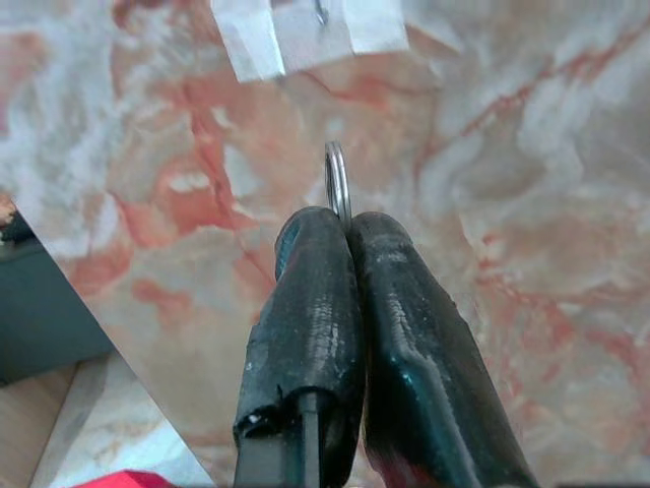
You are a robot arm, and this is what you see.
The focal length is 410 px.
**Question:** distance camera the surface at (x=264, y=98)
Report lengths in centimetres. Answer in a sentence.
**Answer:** In camera coordinates, the surface at (x=264, y=98) has a depth of 23.3 cm.

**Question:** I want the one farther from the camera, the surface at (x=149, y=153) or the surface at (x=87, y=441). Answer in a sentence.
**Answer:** Ranking the surface at (x=149, y=153) and the surface at (x=87, y=441) by depth, the farther comes out as the surface at (x=87, y=441).

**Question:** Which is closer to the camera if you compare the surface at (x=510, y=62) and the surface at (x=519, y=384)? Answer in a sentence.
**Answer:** Measured from the camera, the closer of the surface at (x=510, y=62) and the surface at (x=519, y=384) is the surface at (x=510, y=62).

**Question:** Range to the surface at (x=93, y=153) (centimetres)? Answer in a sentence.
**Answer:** The camera's distance to the surface at (x=93, y=153) comes out to 23.0 cm.

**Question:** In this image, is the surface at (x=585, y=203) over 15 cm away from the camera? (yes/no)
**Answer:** Yes

